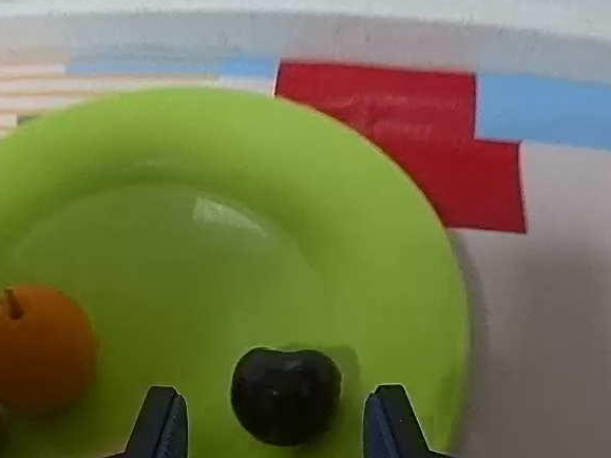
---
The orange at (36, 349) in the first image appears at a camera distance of 17.4 centimeters.
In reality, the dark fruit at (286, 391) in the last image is 3.0 centimeters wide.
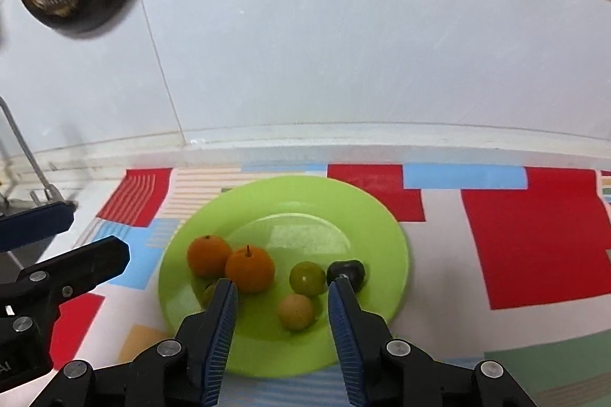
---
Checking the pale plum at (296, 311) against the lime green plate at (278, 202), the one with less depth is the pale plum.
